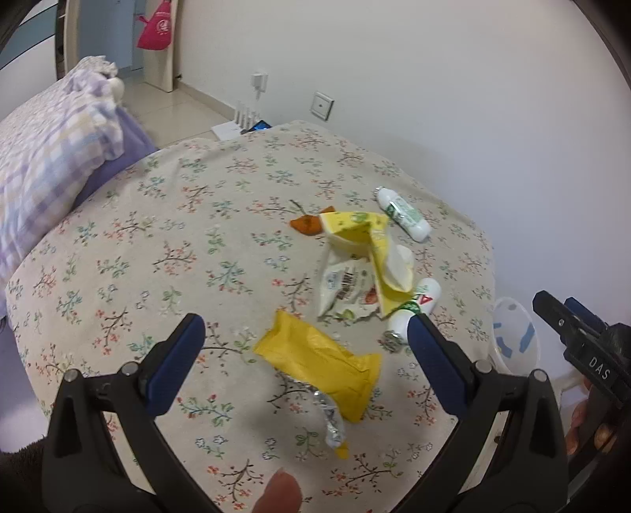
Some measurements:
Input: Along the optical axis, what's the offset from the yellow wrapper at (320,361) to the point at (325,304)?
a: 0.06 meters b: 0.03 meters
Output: b: 0.03 meters
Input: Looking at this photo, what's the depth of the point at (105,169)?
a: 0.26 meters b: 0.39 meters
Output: a: 0.26 meters
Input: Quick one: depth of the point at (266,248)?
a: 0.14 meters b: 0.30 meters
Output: b: 0.30 meters
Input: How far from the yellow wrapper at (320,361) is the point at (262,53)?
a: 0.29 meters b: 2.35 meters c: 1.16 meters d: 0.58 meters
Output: c: 1.16 meters
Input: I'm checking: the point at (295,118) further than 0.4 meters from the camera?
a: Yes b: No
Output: a: Yes
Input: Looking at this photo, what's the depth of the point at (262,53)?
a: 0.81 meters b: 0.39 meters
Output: a: 0.81 meters
